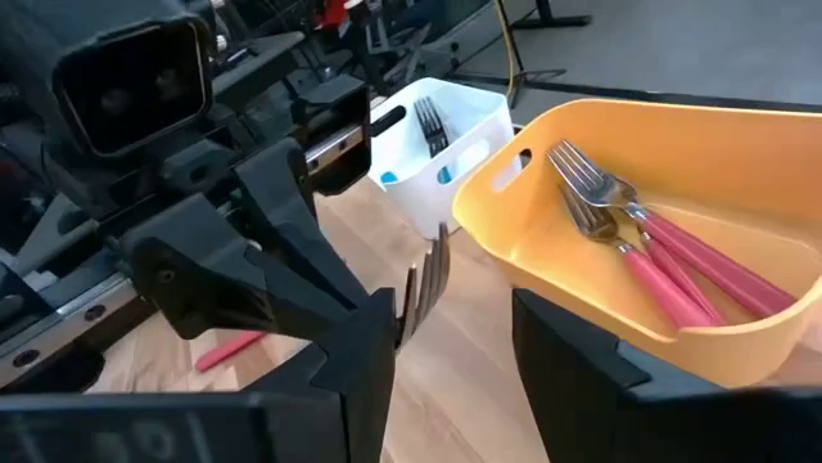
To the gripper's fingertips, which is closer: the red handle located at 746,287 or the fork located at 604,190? the red handle
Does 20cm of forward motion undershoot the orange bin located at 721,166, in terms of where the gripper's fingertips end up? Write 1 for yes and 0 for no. 0
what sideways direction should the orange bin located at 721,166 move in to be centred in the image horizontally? left
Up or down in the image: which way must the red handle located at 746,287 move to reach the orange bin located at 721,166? up
